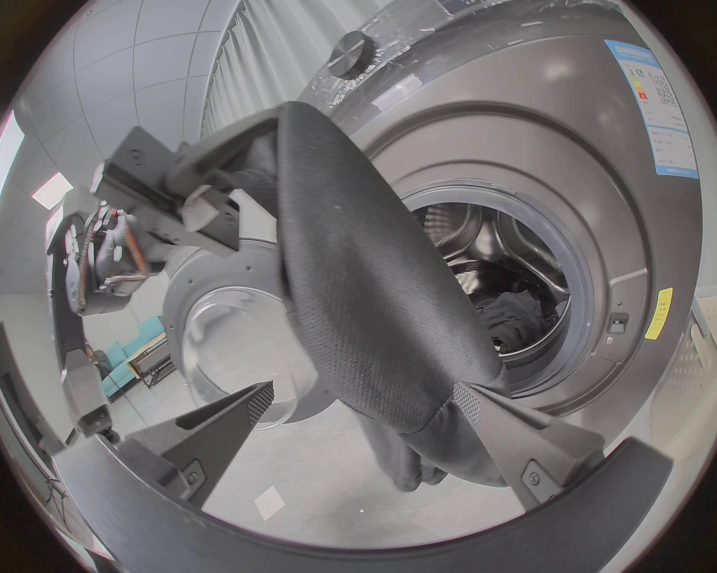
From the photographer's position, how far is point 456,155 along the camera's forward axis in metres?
0.146

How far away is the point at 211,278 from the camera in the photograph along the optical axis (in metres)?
0.301

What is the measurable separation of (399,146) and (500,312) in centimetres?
33.7

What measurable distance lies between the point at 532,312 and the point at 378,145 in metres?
0.392

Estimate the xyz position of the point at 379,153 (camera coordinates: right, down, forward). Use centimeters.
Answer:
(2.3, -15.0, 19.4)

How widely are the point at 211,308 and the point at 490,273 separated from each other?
628 mm

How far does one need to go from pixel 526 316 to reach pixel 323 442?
2.365 ft

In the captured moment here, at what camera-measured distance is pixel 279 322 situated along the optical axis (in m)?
0.337

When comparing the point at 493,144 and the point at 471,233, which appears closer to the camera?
the point at 493,144

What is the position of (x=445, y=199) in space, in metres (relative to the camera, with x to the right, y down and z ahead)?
(0.085, -0.085, 0.172)

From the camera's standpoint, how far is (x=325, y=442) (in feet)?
1.865

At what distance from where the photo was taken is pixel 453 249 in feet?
1.560

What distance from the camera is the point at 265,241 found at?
1.052 ft

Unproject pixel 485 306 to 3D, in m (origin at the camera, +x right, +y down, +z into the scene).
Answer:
(0.265, 0.041, 0.361)

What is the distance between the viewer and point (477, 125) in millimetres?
118

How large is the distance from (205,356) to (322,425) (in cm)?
52.9

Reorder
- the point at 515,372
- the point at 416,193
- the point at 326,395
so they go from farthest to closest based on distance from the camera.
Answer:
the point at 326,395 > the point at 515,372 > the point at 416,193

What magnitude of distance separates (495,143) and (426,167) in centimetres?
7.1

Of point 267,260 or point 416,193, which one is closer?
point 416,193

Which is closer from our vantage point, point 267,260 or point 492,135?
point 492,135

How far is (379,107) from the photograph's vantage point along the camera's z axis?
0.155 meters

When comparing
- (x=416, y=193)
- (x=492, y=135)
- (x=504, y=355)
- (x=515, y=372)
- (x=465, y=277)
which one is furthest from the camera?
(x=465, y=277)

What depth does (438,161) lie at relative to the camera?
16.1 cm
